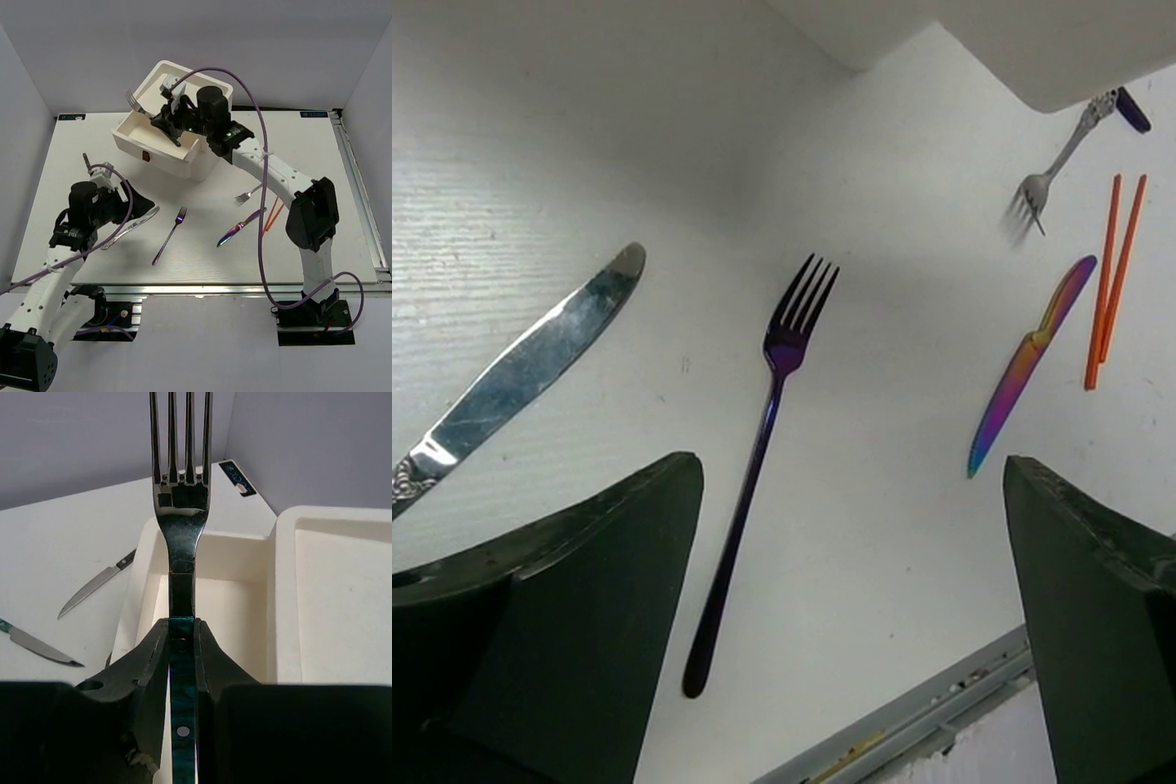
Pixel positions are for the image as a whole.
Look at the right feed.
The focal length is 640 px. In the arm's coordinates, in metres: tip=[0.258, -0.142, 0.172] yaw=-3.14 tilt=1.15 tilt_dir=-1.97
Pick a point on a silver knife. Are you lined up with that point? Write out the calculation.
Silver knife: at (517, 375)
Spot straight below the gripper: (615, 468)
Error right in the picture ≈ -0.040 m
Error up in the picture ≈ 0.036 m
Picture right, in the arm's axes = (cos(yaw), sin(yaw)) = (cos(-3.14), sin(-3.14)) = (-1.000, -0.002)
Picture up, in the arm's axes = (-sin(yaw), cos(yaw)) = (0.002, -1.000)
Move = error right × picture right + error up × picture up = -0.040 × (-1.000, -0.002) + 0.036 × (0.002, -1.000) = (0.040, -0.036) m
Target = tip + move = (0.258, -0.142) + (0.040, -0.036) = (0.298, -0.178) m
Length of the move = √(0.040² + (-0.036)²) = 0.054 m
Lined up (within 0.02 m)? 0.054 ≥ 0.02, so no
